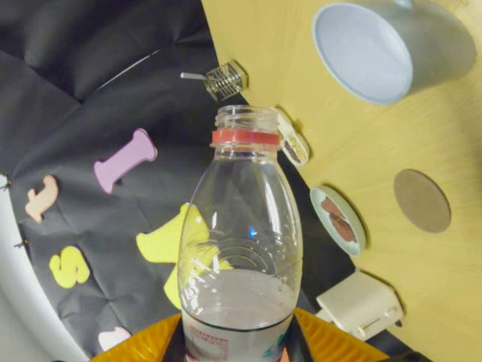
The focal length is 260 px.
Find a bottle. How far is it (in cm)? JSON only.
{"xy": [240, 246], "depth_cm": 10.2}
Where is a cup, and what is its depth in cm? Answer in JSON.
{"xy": [410, 56], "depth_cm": 8.5}
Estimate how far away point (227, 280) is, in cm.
10.4
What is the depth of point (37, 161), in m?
1.048
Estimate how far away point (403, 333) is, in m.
0.623
